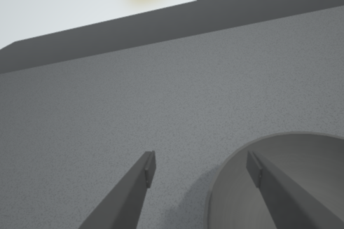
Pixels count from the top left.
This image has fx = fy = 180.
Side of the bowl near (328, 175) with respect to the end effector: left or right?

right

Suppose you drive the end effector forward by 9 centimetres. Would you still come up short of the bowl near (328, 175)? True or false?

false

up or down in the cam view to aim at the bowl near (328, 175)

down

